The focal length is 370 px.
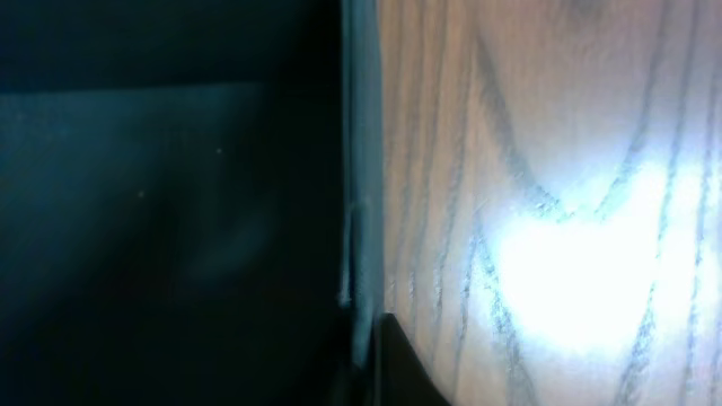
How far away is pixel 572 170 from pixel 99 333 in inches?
8.61

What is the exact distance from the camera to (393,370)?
2.49 inches

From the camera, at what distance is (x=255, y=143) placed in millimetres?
159

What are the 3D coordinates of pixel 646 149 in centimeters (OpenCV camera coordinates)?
(11.6, -2.2, 14.9)

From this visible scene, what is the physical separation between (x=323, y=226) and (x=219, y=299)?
56 millimetres

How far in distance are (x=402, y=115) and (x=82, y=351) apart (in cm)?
17.8

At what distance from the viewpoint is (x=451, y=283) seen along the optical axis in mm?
153

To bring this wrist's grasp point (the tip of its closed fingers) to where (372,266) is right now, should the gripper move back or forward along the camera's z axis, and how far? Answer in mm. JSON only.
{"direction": "forward", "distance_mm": 57}

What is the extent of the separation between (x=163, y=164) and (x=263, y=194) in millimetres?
48

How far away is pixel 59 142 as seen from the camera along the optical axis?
0.166 metres

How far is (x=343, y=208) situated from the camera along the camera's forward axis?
15.5cm

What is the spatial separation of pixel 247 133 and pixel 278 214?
38mm

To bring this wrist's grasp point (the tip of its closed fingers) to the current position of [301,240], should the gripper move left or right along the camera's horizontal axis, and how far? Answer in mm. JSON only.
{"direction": "left", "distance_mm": 26}

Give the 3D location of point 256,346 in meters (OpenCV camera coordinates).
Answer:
(-0.047, 0.062, 0.157)

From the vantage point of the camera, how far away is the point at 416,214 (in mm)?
155

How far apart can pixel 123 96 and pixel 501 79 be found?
167 mm

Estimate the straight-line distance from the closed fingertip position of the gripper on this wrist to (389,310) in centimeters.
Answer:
6.1

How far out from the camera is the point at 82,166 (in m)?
0.166

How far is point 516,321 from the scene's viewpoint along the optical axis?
0.150 meters

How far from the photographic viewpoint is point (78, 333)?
0.541 feet

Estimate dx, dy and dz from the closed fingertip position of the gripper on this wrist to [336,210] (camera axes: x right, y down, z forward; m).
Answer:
(-0.011, -0.031, 0.060)

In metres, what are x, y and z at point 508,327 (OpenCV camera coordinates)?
(0.059, 0.051, 0.150)
